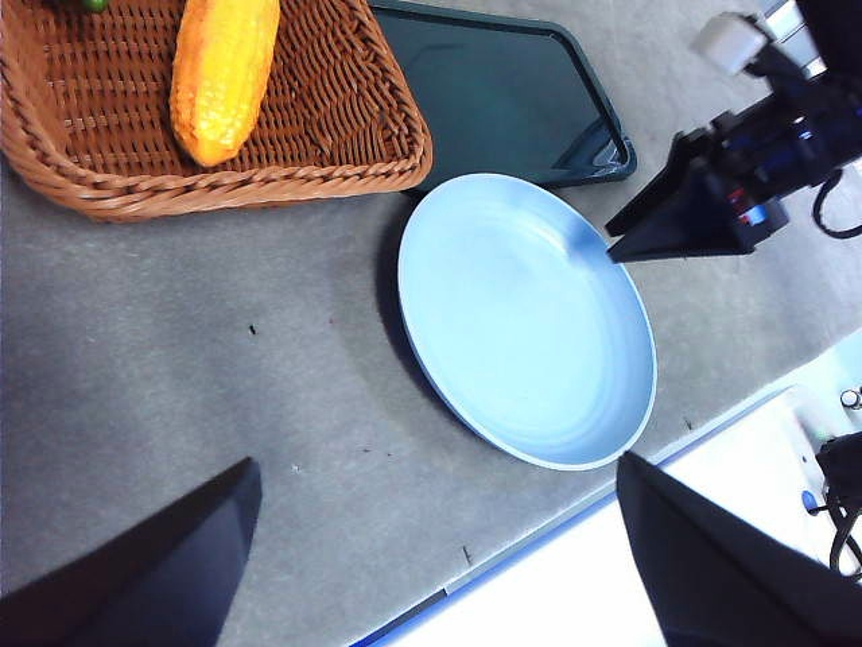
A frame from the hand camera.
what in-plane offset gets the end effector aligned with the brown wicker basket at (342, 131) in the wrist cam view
0.058 meters left; 0.051 meters up
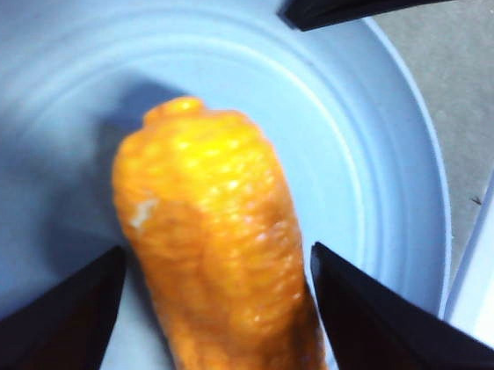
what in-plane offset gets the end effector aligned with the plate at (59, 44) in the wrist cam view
0.050 meters left; 0.061 meters up
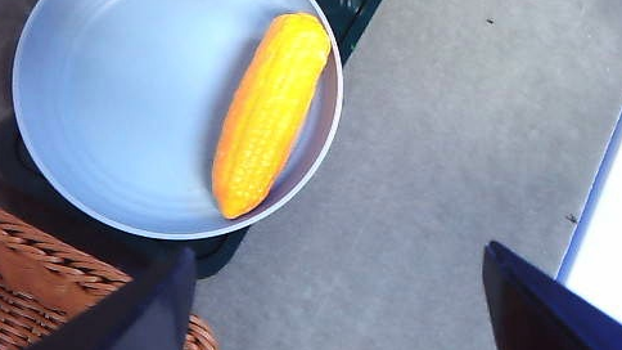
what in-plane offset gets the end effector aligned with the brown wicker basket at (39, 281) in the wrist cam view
0.168 meters left; 0.126 meters down
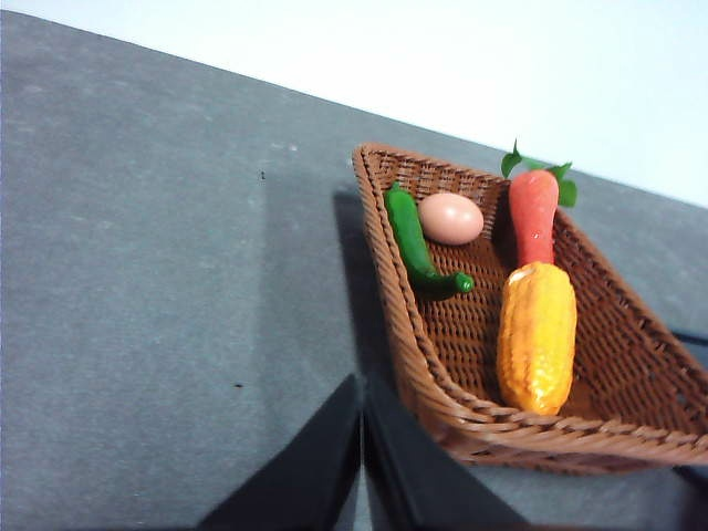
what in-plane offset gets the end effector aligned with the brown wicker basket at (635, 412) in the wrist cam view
0.166 meters right; 0.121 meters down
